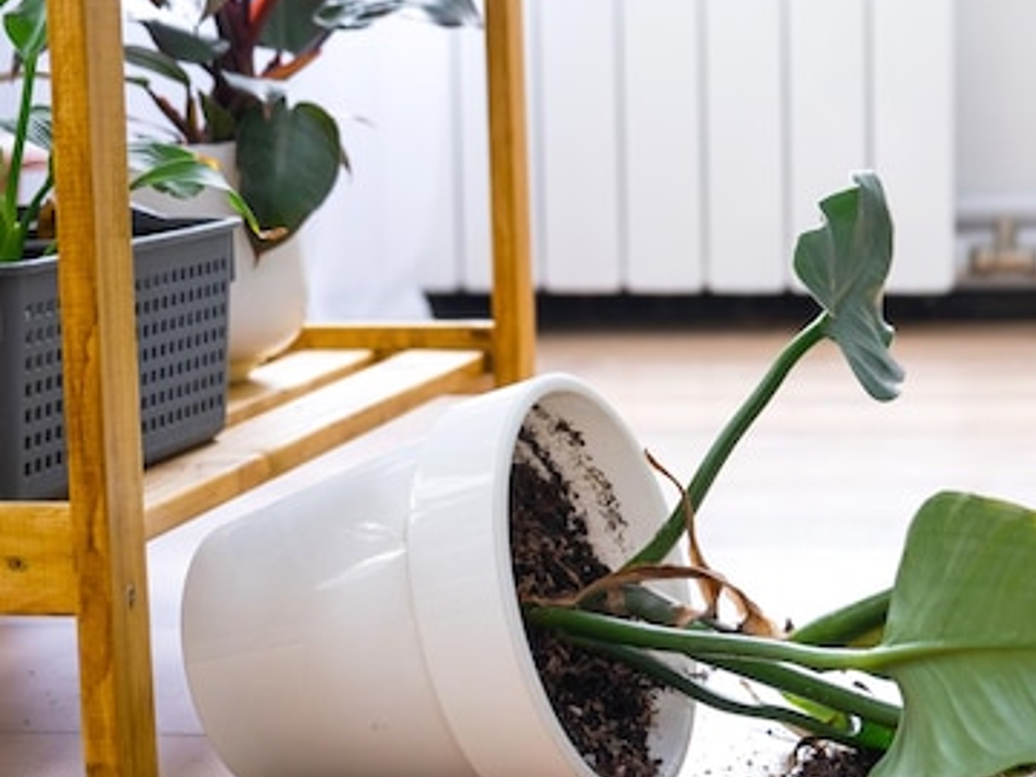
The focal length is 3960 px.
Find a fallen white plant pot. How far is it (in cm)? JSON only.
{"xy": [418, 617], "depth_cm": 163.1}
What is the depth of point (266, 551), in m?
1.686
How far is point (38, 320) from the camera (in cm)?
170.6
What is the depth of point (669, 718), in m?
1.752
